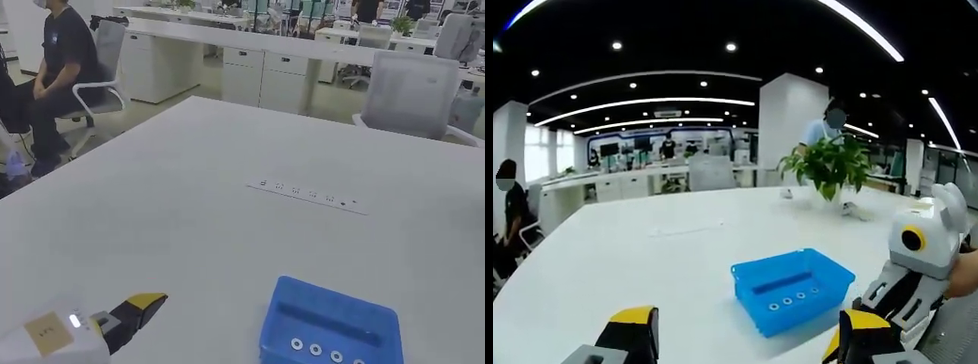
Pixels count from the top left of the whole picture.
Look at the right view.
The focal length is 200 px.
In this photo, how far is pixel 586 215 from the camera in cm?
72.9

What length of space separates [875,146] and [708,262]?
5039mm

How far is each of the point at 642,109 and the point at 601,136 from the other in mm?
1561

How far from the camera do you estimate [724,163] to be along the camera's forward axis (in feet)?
6.29

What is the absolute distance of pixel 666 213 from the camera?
29.47 inches

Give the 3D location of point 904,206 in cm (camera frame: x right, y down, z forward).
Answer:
(103.3, 10.3, 89.5)

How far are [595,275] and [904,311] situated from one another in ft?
1.67

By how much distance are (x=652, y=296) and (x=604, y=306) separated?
0.09 m

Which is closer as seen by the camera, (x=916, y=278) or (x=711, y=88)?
(x=916, y=278)

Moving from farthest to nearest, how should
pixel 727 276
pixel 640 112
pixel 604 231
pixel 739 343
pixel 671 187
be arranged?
pixel 640 112, pixel 671 187, pixel 604 231, pixel 727 276, pixel 739 343

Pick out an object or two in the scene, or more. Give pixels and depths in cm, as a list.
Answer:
- container [792, 289]: 29.3 cm
- potted plant [830, 163]: 65.9 cm

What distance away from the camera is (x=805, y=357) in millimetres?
156

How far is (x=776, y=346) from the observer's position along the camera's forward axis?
179 millimetres

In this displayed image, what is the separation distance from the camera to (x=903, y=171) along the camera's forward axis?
4.465 ft

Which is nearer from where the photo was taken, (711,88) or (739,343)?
(739,343)

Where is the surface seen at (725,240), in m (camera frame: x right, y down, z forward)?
(-0.027, 0.154, 0.510)

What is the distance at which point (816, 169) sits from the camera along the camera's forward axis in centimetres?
72.8

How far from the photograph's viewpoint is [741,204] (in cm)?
87.2
